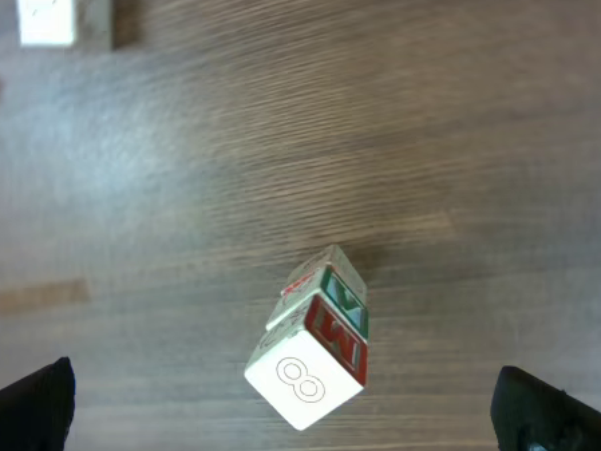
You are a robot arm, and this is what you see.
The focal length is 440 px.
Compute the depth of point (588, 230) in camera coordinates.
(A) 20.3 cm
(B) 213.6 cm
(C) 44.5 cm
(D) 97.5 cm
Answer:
(A) 20.3 cm
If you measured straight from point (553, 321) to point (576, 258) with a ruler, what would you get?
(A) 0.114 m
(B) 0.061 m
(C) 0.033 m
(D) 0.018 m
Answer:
(C) 0.033 m
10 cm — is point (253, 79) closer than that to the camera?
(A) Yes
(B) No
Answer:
(B) No
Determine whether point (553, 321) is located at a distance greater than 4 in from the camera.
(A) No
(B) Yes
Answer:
(B) Yes
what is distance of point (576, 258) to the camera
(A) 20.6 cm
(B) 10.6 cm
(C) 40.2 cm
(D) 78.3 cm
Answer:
(A) 20.6 cm
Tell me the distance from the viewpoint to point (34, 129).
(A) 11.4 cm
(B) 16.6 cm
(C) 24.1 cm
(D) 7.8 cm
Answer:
(C) 24.1 cm
